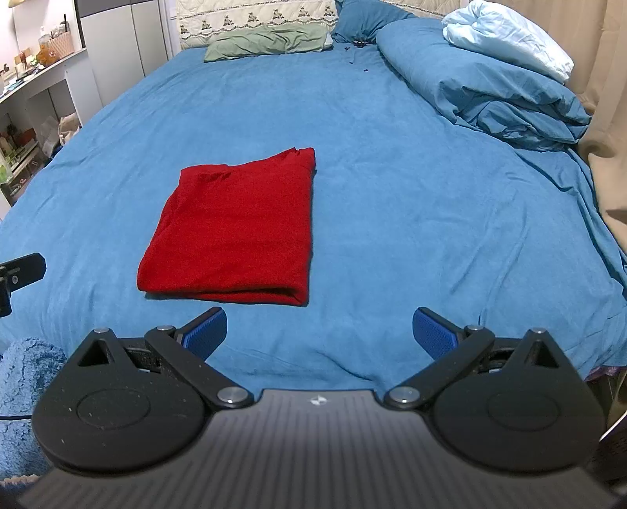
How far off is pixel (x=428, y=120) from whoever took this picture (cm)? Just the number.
61.9

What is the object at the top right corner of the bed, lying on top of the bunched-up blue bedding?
It is a pale, whitish-blue bundle of soft bedding, like a pillow or folded quilt.

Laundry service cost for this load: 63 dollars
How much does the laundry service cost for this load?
63 dollars

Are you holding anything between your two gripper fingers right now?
No, there is nothing held between my gripper fingers.

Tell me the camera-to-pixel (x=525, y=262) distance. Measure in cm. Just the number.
36.0

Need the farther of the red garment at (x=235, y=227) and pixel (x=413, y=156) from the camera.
pixel (x=413, y=156)

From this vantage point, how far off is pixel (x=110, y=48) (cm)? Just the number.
96.4

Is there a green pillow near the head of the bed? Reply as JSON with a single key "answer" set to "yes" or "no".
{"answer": "yes"}

